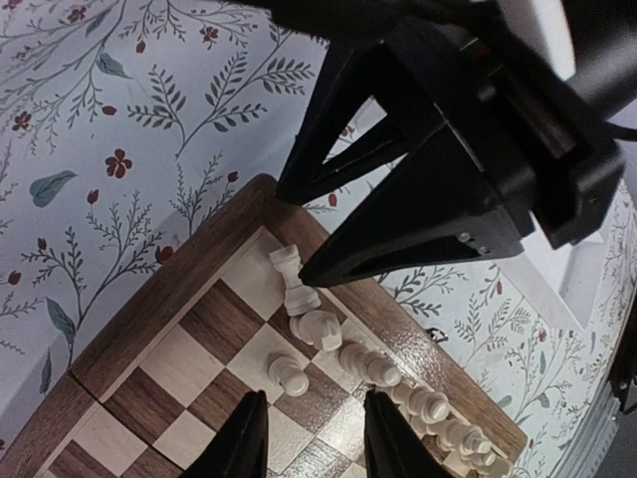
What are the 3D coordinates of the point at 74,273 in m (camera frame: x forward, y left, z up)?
(0.154, 0.133, -0.021)

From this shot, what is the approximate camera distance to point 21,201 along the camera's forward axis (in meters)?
0.147

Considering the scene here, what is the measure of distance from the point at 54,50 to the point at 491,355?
390 millimetres

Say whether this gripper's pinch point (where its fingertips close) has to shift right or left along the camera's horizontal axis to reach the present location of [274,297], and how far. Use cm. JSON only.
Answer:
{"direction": "left", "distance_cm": 2.0}

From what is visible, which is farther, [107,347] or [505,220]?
[107,347]

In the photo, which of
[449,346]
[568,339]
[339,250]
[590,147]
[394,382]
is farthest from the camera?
[568,339]

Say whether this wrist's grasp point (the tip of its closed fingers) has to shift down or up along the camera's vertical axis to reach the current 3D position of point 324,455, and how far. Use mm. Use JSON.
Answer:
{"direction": "down", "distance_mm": 67}

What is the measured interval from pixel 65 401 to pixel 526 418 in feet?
1.127

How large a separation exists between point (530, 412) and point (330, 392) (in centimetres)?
21.7

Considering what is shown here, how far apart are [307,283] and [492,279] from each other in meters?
0.182

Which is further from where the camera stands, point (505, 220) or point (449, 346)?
point (449, 346)

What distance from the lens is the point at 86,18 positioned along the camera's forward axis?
169 mm

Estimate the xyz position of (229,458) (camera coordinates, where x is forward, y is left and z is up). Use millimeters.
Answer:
(60, 18, -48)

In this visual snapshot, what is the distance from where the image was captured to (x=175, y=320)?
146 mm

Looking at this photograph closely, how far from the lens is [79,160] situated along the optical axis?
0.530ft

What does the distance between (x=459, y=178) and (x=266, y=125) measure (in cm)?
15.4

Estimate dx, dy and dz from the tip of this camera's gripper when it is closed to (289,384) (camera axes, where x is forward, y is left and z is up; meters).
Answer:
(0.039, 0.011, -0.011)

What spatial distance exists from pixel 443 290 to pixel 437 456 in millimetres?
114

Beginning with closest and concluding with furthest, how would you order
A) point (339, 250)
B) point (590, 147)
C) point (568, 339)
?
point (590, 147) → point (339, 250) → point (568, 339)

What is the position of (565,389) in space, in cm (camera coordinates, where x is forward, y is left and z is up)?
(25.8, -25.7, -15.9)

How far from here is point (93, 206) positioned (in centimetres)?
16.2

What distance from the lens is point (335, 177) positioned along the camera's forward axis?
0.478 ft

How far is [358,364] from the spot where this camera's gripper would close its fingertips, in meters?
0.063

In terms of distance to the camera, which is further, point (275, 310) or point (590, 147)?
point (275, 310)

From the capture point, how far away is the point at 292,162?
0.425 feet

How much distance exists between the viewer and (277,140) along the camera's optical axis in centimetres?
20.0

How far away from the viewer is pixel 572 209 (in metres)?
0.061
